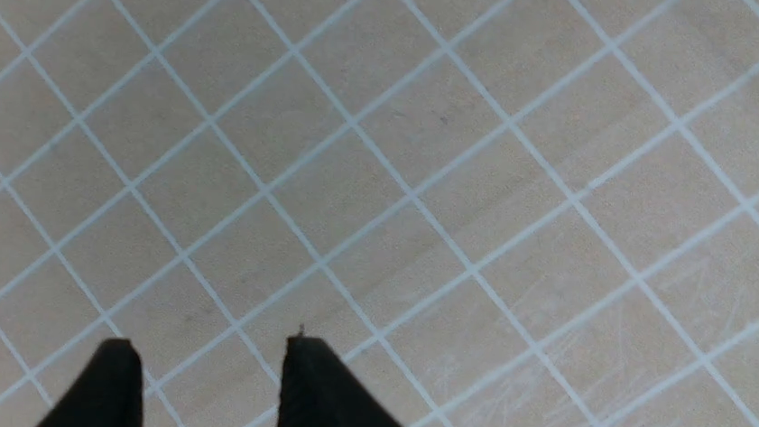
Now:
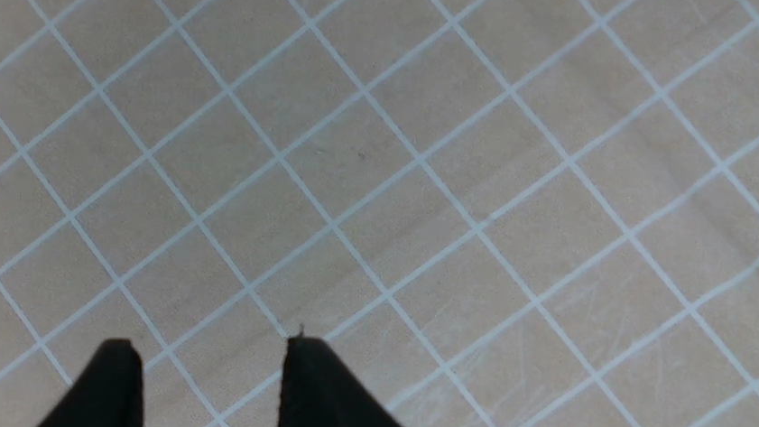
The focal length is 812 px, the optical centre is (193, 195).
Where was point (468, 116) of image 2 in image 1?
[565, 74]
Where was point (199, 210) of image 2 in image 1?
[267, 180]
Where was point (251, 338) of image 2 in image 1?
[322, 315]
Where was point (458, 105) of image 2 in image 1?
[553, 61]
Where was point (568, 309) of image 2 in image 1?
[674, 287]
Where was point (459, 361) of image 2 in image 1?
[552, 342]
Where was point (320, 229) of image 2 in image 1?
[398, 200]
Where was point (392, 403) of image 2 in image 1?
[474, 387]
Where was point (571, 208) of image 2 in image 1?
[681, 175]
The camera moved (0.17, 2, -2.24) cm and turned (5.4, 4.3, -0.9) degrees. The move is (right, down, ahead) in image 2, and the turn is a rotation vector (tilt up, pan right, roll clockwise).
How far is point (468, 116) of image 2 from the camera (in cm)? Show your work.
Same point in image 1: (565, 74)
Lens distortion: small
Without the rotation = (565, 74) rotated by (-5.4, -4.3, 0.9) degrees = (492, 159)
Disparity in y = 159 - 116 = 43 px
Pixels from centre = 159 - 195 = -36 px
Depth = (focal length * move down - pixels from centre * move ahead) / disparity = (812 * 2 - (-36) * (-2.24)) / 43 = (1624 - 80.64) / 43 = 1543.36 / 43 = 35.9 cm
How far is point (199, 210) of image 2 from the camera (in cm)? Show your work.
Same point in image 1: (267, 180)
Lens distortion: small
Without the rotation = (267, 180) rotated by (-5.4, -4.3, 0.9) degrees = (206, 257)
Disparity in y = 257 - 210 = 47 px
Pixels from centre = 257 - 195 = 62 px
Depth = (focal length * move down - pixels from centre * move ahead) / disparity = (812 * 2 - 62 * (-2.24)) / 47 = (1624 - (-138.88)) / 47 = 1762.88 / 47 = 37.5 cm
